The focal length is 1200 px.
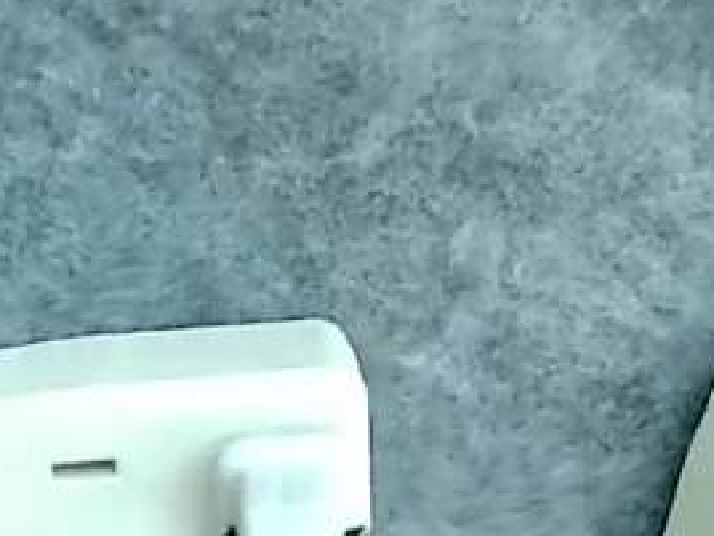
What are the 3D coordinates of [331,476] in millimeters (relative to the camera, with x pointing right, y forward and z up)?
(-3, 131, -23)

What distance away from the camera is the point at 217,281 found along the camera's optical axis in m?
0.152

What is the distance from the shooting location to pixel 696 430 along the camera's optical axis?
17.0 centimetres

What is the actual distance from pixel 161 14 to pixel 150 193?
21mm

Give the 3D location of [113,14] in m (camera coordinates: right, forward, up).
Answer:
(-0.029, 0.146, 0.029)

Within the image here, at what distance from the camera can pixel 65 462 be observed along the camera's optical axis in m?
0.138

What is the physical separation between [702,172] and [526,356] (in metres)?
0.034

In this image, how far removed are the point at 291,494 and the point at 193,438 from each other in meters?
0.016

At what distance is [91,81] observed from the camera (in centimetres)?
14.6

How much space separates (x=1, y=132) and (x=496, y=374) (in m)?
0.071

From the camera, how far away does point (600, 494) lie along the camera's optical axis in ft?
0.554

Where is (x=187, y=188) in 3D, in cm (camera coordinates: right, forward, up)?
(-2.1, 15.0, 1.0)

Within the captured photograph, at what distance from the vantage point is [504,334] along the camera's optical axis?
6.39 inches

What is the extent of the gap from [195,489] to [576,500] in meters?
0.058

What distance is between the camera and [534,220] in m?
0.161

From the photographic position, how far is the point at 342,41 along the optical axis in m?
0.152

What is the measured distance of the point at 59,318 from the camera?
14.8 cm
